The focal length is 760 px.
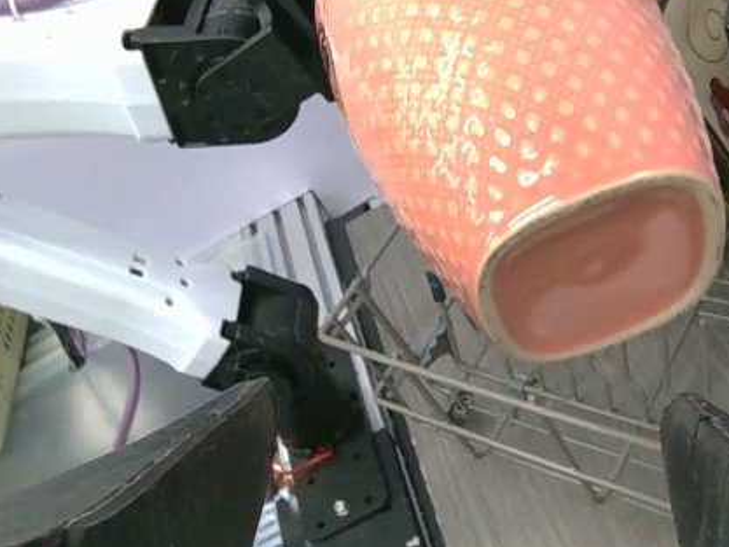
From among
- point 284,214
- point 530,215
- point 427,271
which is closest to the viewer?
point 530,215

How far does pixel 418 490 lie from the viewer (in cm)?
55.1

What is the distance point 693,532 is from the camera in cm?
11.8

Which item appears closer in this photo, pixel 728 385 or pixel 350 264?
pixel 728 385

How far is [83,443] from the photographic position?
0.764m

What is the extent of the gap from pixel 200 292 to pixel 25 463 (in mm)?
398

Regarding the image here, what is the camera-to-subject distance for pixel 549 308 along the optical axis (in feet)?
0.476

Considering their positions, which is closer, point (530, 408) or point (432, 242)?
point (432, 242)

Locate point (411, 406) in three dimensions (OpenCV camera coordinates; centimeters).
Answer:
(3.9, 10.6, 59.6)

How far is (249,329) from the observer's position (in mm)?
512

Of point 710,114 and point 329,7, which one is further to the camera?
point 710,114

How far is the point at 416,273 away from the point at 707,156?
0.562 metres

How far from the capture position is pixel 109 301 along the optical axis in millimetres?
485

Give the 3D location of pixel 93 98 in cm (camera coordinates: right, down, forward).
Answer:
(-12.1, -7.9, 37.1)

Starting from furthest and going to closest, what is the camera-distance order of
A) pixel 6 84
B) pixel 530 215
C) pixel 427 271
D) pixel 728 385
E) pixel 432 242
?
pixel 427 271 → pixel 728 385 → pixel 6 84 → pixel 432 242 → pixel 530 215

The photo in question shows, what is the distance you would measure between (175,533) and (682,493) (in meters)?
0.083

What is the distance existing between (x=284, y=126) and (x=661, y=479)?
31.4 cm

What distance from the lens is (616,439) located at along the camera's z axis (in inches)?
19.18

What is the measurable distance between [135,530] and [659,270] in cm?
10.3

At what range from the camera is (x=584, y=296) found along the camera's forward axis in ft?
0.474

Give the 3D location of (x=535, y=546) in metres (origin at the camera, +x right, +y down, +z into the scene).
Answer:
(0.111, 0.177, 0.470)

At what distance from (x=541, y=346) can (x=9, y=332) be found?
34.05 inches

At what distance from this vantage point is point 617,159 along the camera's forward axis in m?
0.124
